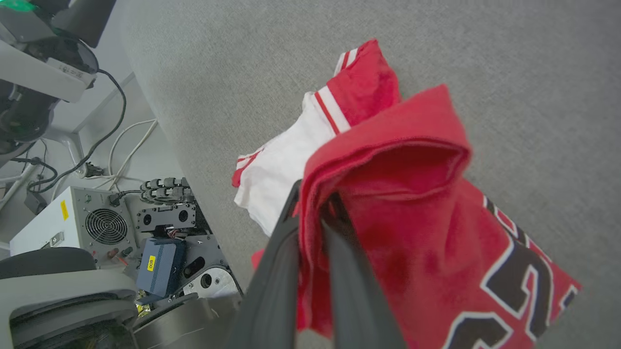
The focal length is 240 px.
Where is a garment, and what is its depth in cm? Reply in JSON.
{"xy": [359, 92], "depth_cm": 17.9}
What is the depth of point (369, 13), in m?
0.22
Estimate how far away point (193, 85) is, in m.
0.29
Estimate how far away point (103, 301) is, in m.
0.23
